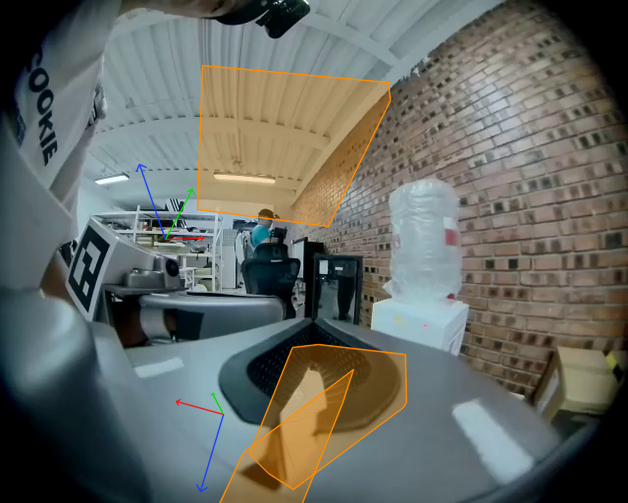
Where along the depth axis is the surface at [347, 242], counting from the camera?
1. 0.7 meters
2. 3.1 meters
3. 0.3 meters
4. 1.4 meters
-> 4.
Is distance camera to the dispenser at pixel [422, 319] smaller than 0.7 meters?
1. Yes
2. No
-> 1.
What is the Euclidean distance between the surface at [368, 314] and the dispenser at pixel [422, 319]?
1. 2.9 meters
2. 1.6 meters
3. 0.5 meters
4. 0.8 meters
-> 4.
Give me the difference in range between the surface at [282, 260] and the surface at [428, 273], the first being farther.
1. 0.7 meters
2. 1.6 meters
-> 1.
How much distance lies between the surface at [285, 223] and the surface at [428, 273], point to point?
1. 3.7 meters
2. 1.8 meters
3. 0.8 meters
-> 1.
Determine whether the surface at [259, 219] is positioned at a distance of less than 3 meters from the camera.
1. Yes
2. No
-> 1.
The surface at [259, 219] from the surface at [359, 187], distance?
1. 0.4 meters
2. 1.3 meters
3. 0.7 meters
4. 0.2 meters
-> 2.
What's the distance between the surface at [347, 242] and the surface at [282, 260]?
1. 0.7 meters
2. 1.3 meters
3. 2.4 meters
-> 1.
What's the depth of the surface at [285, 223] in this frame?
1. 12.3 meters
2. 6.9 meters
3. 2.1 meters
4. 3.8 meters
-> 4.
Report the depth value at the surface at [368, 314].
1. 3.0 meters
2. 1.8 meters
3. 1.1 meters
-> 3.
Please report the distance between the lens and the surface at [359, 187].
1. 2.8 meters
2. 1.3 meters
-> 2.
